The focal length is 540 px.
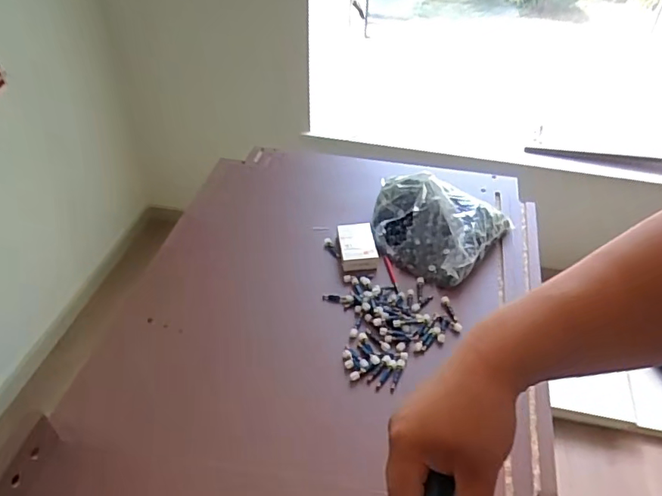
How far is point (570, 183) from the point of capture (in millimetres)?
1488

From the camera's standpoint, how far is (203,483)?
0.705 meters

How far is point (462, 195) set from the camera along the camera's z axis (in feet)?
2.902

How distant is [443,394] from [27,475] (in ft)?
1.912

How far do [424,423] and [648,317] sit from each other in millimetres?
169

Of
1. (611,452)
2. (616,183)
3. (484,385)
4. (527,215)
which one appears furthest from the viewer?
(616,183)

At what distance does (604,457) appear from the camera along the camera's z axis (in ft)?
4.221

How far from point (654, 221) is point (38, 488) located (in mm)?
740

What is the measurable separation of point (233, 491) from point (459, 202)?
541mm

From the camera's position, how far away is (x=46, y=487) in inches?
26.94

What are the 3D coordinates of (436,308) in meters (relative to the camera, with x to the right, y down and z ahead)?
(0.154, 0.088, 0.778)

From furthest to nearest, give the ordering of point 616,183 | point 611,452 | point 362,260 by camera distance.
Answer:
point 616,183
point 611,452
point 362,260

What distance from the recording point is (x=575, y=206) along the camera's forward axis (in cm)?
150.1

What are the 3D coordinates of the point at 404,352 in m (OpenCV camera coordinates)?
(0.099, 0.140, 0.713)

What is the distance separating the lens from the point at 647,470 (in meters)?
1.251

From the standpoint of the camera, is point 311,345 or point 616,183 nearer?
point 311,345

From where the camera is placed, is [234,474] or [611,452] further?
[611,452]

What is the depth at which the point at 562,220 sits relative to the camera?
151.3 centimetres

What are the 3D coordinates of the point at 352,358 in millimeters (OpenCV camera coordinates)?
(30, 145, 709)

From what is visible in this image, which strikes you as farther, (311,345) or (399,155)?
(399,155)

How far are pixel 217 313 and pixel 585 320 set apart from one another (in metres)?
0.670

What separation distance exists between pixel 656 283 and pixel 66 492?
0.703m

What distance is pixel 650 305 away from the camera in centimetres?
35.6
